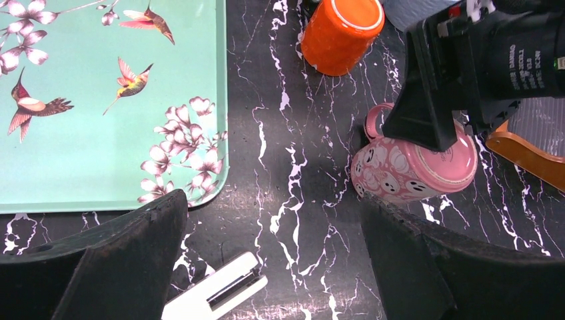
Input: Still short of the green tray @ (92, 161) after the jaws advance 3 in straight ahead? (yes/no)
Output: yes
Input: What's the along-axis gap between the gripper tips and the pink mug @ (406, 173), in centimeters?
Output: 9.0 cm
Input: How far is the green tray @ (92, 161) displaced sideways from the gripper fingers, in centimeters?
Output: 19.3 cm left
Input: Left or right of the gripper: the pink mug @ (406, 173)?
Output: right
